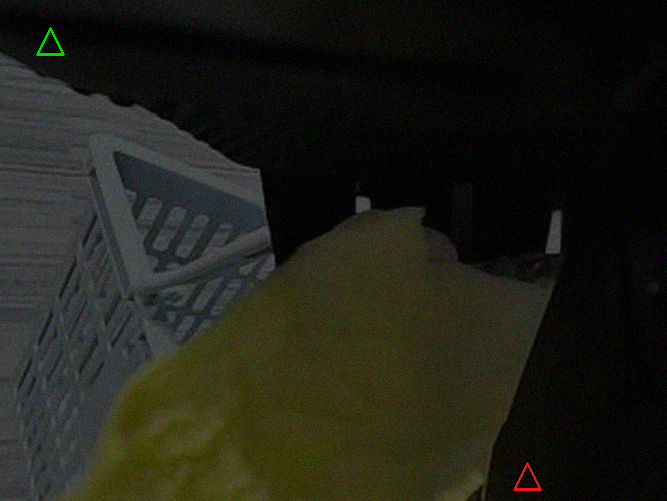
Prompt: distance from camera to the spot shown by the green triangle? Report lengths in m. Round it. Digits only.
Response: 0.06

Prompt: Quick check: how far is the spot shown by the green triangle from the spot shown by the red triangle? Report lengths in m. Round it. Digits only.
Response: 0.06

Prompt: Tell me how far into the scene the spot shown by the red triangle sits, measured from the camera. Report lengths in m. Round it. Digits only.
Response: 0.06

